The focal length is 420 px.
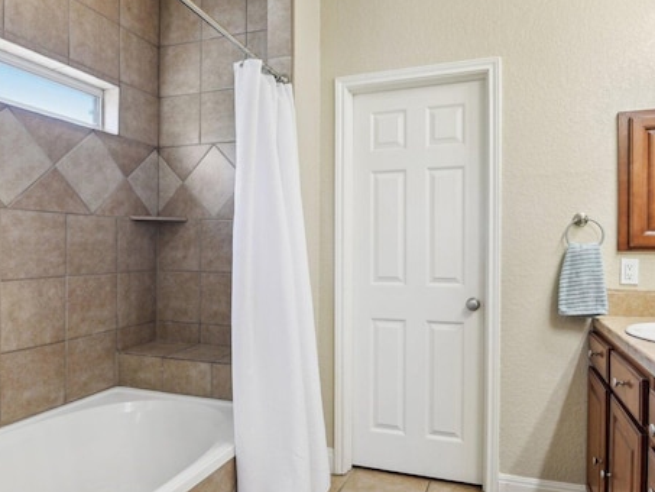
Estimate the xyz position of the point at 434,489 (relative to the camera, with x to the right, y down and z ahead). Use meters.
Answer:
(0.53, 1.20, 2.06)

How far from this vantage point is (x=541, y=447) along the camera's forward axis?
1.88 metres

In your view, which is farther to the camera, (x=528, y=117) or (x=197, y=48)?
(x=197, y=48)

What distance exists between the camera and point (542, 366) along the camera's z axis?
1875 millimetres

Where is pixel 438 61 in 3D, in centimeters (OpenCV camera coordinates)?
(55, -91, 205)

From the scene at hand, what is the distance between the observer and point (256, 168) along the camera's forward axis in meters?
1.70

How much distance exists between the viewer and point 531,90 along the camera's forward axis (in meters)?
1.88

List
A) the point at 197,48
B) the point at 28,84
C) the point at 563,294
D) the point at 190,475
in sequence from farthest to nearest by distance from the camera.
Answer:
the point at 197,48 > the point at 28,84 > the point at 563,294 > the point at 190,475

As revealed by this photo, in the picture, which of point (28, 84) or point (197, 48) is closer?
point (28, 84)

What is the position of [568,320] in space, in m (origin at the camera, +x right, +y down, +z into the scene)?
(1.09, 0.34, 1.83)

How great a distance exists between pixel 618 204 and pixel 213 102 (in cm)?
223

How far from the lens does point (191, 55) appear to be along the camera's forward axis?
2670mm

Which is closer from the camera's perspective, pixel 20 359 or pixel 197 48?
pixel 20 359

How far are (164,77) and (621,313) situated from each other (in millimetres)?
2832

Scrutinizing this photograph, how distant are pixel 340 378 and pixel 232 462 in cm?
75

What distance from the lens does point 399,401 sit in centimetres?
220

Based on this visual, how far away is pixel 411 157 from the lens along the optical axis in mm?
2168

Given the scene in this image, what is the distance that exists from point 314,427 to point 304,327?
1.36 ft

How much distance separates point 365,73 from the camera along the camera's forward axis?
7.20 ft

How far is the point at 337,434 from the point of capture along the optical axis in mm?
2241

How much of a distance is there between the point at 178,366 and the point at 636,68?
2568 mm

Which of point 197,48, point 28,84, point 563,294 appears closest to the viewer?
point 563,294

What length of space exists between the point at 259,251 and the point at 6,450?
4.11 ft
